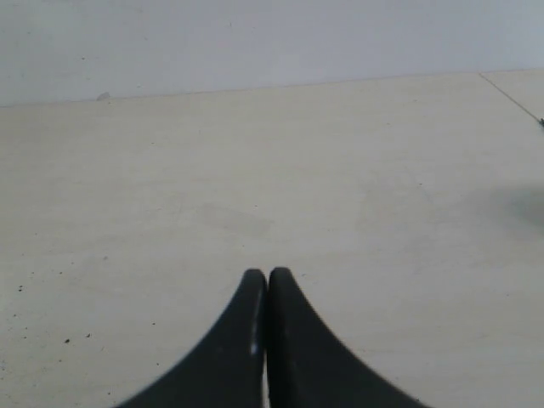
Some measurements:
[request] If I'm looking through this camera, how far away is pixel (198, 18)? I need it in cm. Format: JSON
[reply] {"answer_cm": 60.1}
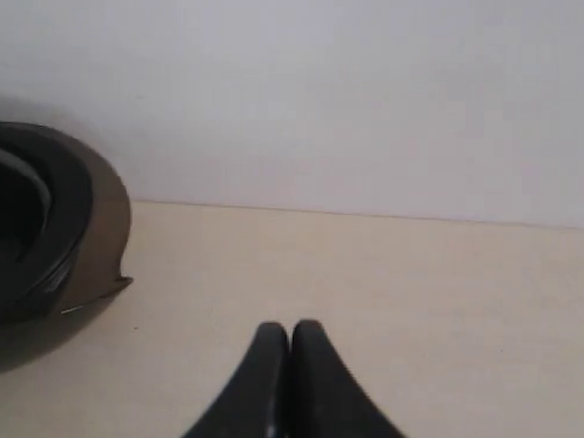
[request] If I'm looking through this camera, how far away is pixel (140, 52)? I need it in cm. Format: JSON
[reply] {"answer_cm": 47.3}
